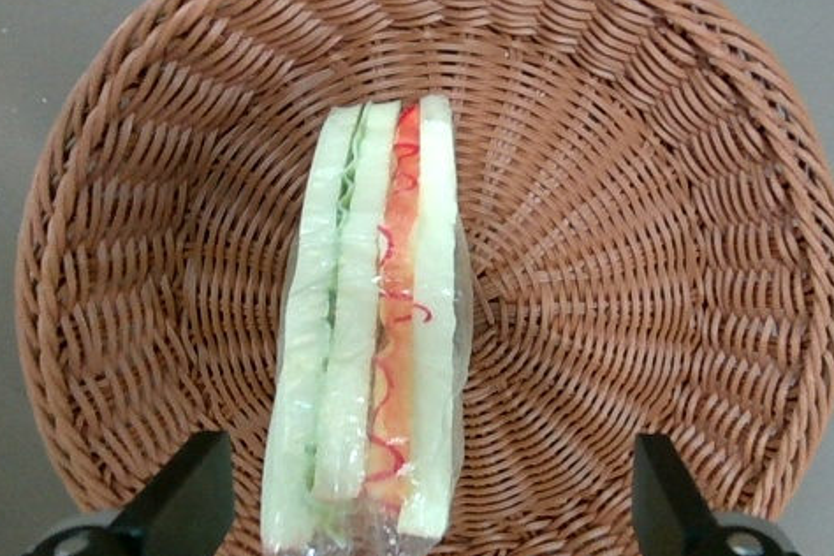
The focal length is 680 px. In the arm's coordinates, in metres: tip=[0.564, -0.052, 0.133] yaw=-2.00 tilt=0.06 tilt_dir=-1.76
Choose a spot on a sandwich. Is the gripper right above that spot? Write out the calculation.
Sandwich: pixel (368, 340)
Spot straight below the gripper: (438, 404)
Error right in the image ≈ -0.019 m
Error up in the image ≈ 0.015 m
Image right, in the arm's axes = (cos(yaw), sin(yaw)) = (cos(-2.00), sin(-2.00)) = (-0.416, -0.909)
Image up, in the arm's axes = (-sin(yaw), cos(yaw)) = (0.909, -0.416)
Move = error right × image right + error up × image up = -0.019 × (-0.416, -0.909) + 0.015 × (0.909, -0.416) = (0.022, 0.011) m
Goal = tip + move = (0.564, -0.052) + (0.022, 0.011) = (0.586, -0.041) m
Length of the move = √(0.022² + 0.011²) = 0.025 m
Lined up (within 0.02 m)? 0.025 ≥ 0.02, so no
